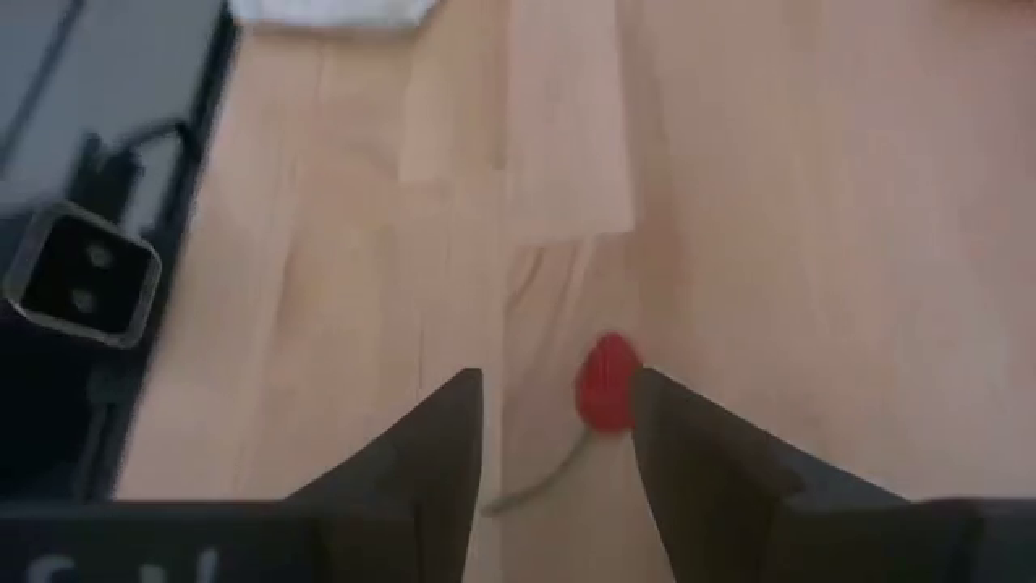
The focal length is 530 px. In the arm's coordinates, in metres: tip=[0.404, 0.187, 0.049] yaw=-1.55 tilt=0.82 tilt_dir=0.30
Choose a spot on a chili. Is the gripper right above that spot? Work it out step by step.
Chili: at (607, 386)
Spot straight below the gripper: (602, 428)
Gap right in the image ≈ 0.003 m
Gap up in the image ≈ 0.011 m
Image right, in the arm's axes = (cos(yaw), sin(yaw)) = (cos(-1.55), sin(-1.55)) = (0.021, -1.000)
Image up, in the arm's axes = (-sin(yaw), cos(yaw)) = (1.000, 0.021)
Move = gap right × image right + gap up × image up = 0.003 × (0.021, -1.000) + 0.011 × (1.000, 0.021) = (0.011, -0.003) m
Goal = tip + move = (0.404, 0.187) + (0.011, -0.003) = (0.415, 0.184) m
Distance to move = √(0.011² + (-0.003)²) = 0.011 m
Lined up (within 0.02 m)? 0.011 < 0.02, so yes
